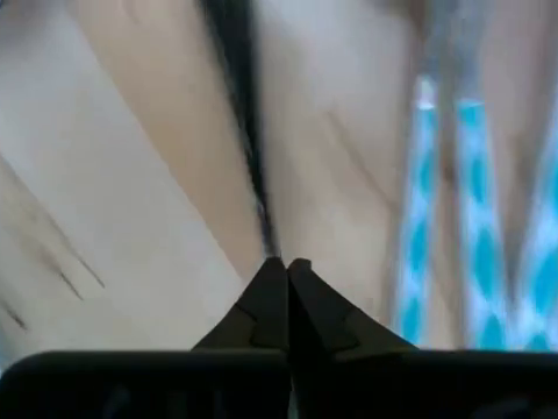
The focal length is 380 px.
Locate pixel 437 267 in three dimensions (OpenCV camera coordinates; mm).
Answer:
(57, 21, 142)

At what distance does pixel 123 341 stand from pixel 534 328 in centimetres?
16.1

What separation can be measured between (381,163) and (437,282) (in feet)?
0.173

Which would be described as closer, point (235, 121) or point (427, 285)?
point (235, 121)

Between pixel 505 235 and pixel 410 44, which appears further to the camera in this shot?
pixel 505 235

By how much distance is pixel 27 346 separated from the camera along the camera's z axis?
0.137 metres

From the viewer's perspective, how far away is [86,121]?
4.36 inches

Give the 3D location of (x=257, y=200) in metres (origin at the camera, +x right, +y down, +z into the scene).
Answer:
(-0.007, -0.003, 0.126)

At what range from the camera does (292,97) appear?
0.115 m

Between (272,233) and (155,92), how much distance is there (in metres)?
0.059

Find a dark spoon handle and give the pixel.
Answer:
(242, 111)

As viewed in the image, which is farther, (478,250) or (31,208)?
(478,250)

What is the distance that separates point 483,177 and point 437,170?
0.053ft

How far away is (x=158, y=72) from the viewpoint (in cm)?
10.8

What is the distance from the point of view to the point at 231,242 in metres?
0.130

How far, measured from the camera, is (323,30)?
109 millimetres

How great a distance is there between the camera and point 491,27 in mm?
114

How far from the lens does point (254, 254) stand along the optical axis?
5.23 inches
